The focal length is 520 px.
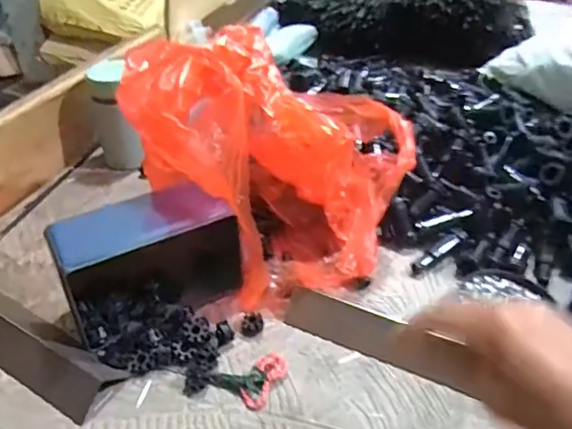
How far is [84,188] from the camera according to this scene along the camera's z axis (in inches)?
24.22

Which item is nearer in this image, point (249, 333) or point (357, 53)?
point (249, 333)

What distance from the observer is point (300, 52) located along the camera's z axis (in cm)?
88.3

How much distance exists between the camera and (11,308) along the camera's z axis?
18.13 inches

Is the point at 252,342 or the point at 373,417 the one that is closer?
the point at 373,417

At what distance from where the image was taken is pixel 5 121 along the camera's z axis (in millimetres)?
537

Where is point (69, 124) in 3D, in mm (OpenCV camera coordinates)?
(-270, -112, 642)

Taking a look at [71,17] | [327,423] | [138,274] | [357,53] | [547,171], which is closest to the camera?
[327,423]

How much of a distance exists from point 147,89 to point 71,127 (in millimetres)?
265

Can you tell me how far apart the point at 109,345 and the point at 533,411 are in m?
0.31

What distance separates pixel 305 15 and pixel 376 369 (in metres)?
0.68

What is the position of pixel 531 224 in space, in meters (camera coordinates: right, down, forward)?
(0.255, 0.011, 0.545)

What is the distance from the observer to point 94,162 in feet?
2.22

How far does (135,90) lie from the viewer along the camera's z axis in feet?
1.40

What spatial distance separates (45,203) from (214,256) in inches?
9.17

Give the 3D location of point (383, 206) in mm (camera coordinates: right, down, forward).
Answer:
(88, -7, 473)

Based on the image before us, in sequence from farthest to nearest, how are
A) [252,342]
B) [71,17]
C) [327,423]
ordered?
[71,17], [252,342], [327,423]

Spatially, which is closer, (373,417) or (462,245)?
(373,417)

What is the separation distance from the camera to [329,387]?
404 millimetres

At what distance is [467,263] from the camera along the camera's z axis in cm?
49.7

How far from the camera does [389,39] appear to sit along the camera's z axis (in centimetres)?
87.0

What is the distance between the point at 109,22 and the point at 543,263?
2479 millimetres

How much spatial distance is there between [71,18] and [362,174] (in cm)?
252.4
